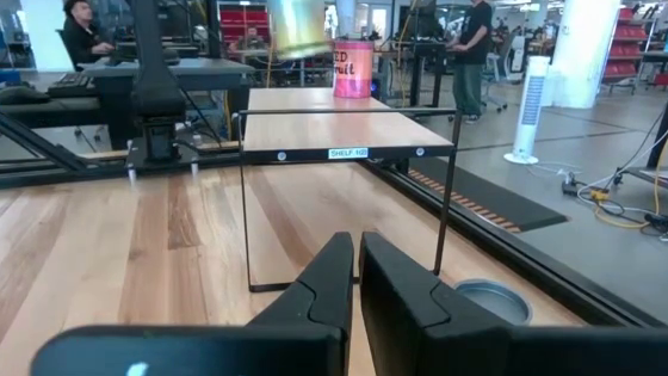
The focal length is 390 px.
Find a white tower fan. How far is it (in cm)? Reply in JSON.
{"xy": [520, 156], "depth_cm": 321.9}
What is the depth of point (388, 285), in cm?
7.4
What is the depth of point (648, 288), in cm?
165.2
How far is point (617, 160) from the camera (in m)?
3.095
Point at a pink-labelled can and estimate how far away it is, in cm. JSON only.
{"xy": [353, 51], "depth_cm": 55.3}
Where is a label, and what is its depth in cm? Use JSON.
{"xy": [336, 153], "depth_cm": 34.9}
